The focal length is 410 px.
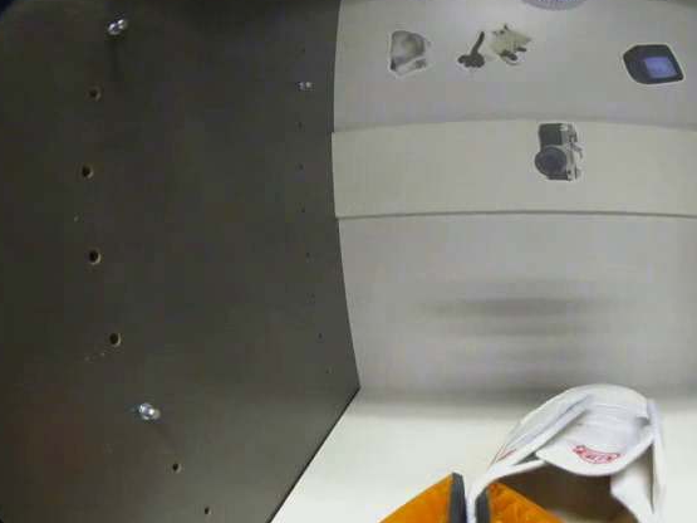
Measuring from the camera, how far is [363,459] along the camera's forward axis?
24.1 centimetres

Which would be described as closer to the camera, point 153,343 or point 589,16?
point 153,343

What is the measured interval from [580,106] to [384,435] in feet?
0.994

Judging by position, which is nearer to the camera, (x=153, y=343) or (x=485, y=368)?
(x=153, y=343)

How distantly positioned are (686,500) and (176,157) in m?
0.316

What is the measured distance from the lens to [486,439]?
23.9 cm

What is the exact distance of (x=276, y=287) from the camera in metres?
0.236

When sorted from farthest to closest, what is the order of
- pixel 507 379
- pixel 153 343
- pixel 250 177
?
pixel 507 379 > pixel 250 177 > pixel 153 343

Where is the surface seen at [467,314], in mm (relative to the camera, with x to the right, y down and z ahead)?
(87, 45, 290)

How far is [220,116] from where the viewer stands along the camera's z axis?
0.184 metres

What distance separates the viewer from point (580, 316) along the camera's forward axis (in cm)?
25.8

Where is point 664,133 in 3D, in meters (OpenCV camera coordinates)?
(0.209, -0.114, 0.214)

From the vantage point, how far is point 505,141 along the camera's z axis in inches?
10.24

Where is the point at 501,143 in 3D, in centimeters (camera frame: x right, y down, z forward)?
(10.0, -9.6, 26.1)

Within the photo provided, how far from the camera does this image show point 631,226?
9.24 inches

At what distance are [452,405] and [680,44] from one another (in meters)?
0.379

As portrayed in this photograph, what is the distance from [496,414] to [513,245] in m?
0.143

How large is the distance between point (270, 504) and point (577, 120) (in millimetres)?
342

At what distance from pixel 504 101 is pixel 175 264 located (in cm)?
23.9

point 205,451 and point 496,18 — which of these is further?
point 496,18

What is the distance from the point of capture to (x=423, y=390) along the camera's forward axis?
1.041 feet

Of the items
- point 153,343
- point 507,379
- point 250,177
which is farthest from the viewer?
point 507,379

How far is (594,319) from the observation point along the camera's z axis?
0.837 feet
